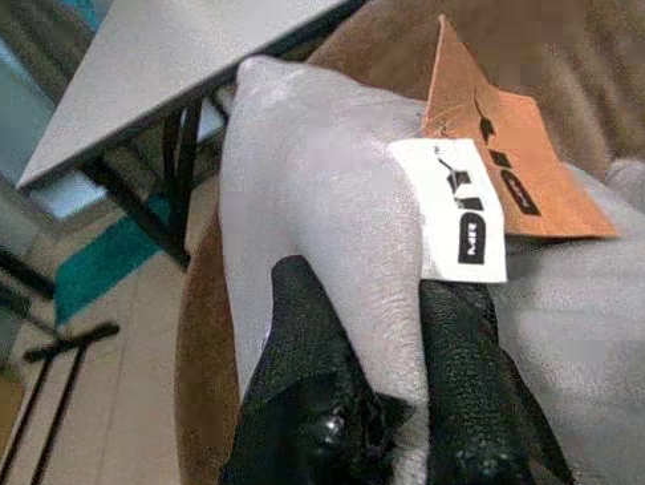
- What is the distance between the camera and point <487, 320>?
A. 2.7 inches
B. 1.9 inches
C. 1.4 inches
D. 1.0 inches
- A
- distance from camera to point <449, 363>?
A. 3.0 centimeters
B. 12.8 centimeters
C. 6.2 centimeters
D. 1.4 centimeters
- C
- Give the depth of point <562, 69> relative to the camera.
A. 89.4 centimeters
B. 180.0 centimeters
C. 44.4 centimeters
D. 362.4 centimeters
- C
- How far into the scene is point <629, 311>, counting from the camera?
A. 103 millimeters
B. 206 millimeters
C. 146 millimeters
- A
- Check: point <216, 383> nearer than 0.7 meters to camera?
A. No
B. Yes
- B
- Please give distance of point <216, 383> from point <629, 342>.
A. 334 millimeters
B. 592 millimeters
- A
